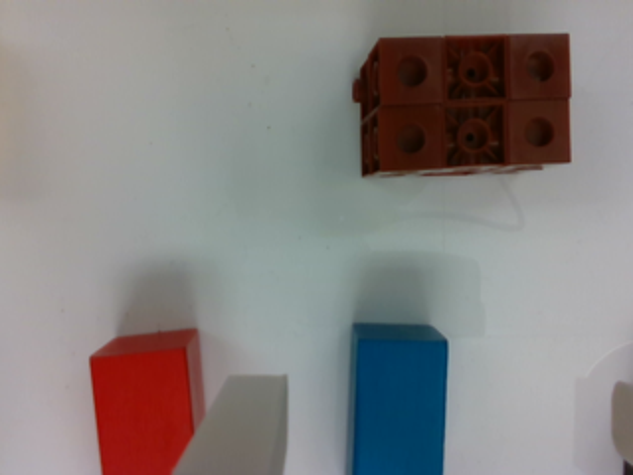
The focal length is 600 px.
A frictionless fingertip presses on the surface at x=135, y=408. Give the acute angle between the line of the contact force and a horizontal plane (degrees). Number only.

89

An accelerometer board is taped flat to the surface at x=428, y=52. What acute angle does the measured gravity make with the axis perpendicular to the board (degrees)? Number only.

2

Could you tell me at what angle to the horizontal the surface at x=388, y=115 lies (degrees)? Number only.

5

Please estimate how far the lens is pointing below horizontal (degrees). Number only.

86

